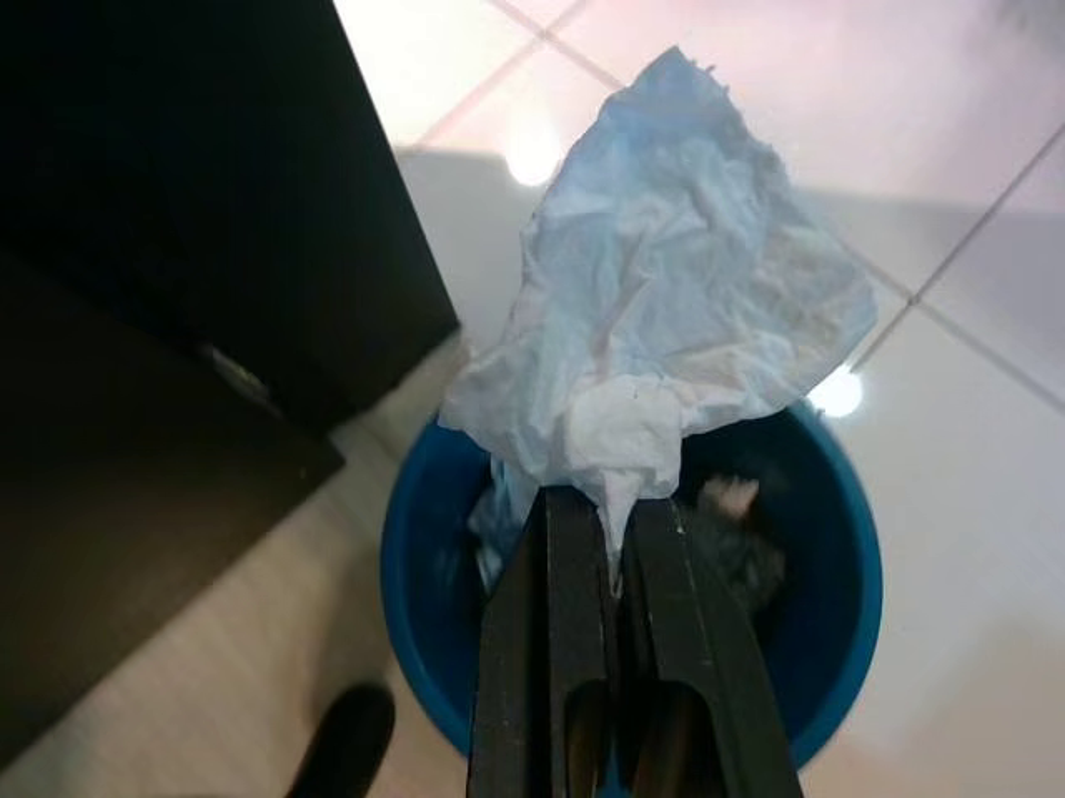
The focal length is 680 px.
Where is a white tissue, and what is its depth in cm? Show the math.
Position in the image: (686, 306)
Edges: (481, 446), (786, 176)
Size in the image = sqrt((786 - 481)^2 + (446 - 176)^2) = 407 px
Actual size: about 7.1 cm
Distance = focal length * actual size / size in the image = 680 * 7.1 / 407 = 11.9 cm
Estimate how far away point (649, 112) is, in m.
0.121
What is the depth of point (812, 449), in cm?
40.0
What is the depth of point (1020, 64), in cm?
81.0
